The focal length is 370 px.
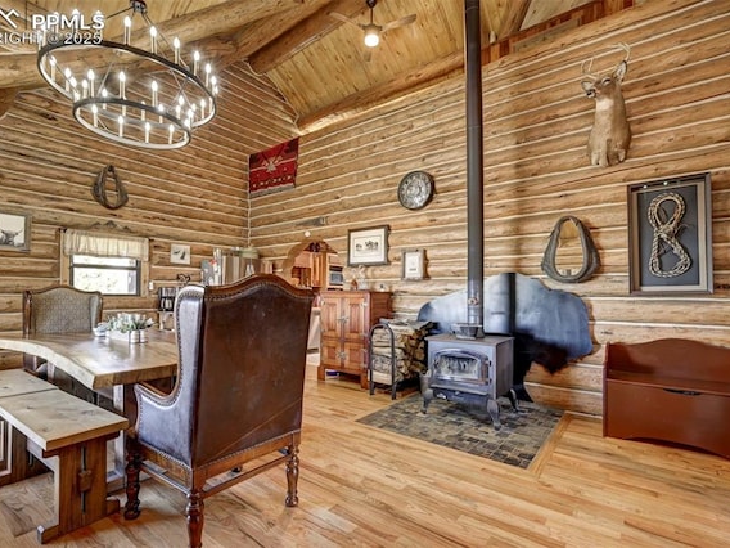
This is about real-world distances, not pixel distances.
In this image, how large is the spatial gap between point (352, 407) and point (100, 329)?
2532 mm

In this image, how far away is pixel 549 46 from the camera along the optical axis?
4277 millimetres

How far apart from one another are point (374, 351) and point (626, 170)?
3300 millimetres

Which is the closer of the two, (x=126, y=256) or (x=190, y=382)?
(x=190, y=382)

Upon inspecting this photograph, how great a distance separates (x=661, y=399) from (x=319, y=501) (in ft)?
9.29

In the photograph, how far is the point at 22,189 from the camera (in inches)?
185

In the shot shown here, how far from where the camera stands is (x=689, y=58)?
11.6 feet

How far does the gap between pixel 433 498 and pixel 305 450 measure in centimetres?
110

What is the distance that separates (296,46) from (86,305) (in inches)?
209

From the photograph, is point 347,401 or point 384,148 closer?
point 347,401

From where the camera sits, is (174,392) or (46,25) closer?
(174,392)

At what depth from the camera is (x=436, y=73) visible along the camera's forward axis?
6106mm

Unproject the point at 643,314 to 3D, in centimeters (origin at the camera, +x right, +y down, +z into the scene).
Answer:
(266, 39, 362)

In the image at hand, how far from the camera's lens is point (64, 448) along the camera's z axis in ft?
6.03

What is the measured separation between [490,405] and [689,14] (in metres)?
4.09

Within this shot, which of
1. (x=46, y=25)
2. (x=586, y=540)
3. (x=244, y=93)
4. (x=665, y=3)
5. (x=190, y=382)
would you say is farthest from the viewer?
(x=244, y=93)

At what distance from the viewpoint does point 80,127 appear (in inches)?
206

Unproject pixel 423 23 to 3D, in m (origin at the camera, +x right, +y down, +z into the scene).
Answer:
(0.90, -3.86, 5.73)

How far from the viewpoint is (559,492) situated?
2.36 m

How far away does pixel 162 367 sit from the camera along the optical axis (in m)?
1.94

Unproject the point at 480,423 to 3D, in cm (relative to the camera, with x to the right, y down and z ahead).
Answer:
(109, 142, 354)

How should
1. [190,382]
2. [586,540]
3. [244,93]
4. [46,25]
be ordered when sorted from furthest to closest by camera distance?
[244,93] > [46,25] > [586,540] > [190,382]

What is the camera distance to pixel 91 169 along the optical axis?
5368mm
